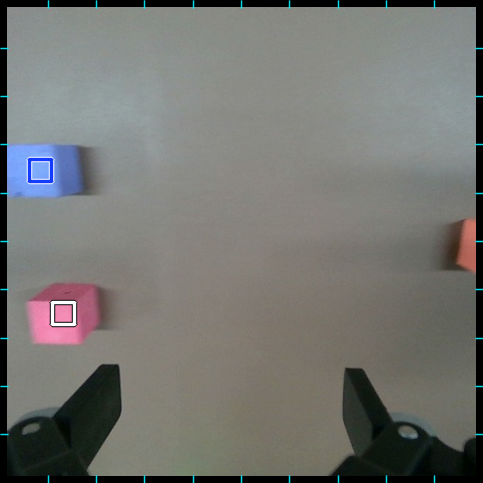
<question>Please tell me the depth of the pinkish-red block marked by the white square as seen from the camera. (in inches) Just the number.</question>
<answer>18.4</answer>
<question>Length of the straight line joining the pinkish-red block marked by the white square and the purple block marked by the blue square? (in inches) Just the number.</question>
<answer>6.9</answer>
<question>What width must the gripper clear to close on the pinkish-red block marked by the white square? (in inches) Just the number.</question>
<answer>3.6</answer>
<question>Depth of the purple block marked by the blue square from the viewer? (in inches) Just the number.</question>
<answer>16.7</answer>
